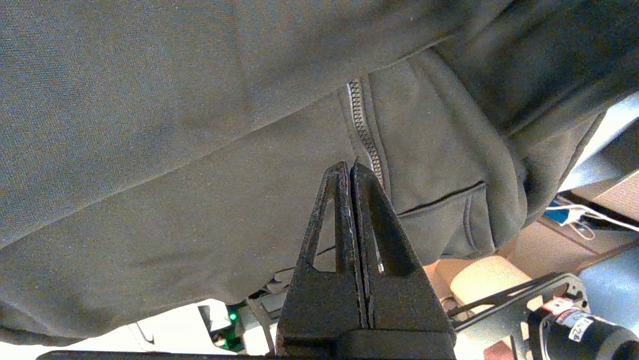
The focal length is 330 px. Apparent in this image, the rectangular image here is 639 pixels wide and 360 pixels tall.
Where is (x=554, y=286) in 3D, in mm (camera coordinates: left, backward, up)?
(-330, -453, -143)

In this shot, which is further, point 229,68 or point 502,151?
point 502,151

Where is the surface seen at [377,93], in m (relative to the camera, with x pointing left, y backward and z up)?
(-0.034, -0.197, 0.055)

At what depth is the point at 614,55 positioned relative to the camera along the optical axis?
0.217 m

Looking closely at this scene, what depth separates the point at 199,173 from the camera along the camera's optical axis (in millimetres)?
178

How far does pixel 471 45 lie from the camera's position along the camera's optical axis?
20.6 centimetres

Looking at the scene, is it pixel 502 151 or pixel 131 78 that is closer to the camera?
pixel 131 78

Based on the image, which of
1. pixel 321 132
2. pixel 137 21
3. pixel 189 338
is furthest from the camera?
pixel 189 338

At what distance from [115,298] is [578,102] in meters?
0.340

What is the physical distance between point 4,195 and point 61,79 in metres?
0.056

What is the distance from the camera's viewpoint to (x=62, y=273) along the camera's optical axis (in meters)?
0.176

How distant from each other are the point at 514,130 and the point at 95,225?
0.928 feet

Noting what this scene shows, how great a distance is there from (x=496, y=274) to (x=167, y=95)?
1258 mm

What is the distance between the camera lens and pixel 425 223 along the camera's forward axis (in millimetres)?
284

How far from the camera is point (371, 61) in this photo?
0.576 feet

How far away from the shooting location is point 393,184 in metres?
0.248

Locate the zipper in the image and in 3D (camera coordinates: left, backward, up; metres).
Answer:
(365, 129), at (-0.029, -0.210, 0.035)

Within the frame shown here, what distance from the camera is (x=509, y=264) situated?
1162 millimetres
